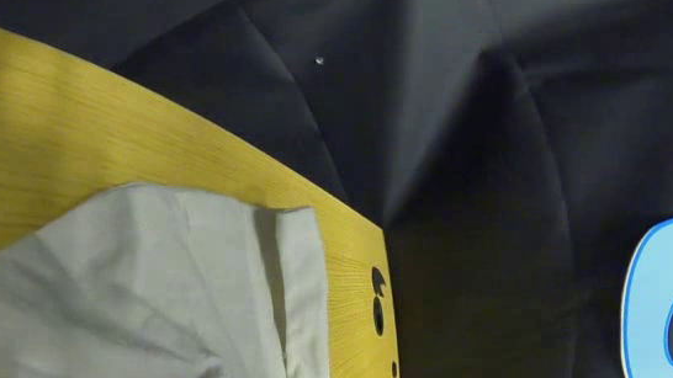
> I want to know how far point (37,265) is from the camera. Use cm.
~8.2 cm
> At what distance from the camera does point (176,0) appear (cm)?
~42.1 cm
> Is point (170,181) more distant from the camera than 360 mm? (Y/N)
N
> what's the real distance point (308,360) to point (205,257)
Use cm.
~10.2 cm
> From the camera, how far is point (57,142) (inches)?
~4.2 in
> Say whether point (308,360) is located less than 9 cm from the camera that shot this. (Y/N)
N
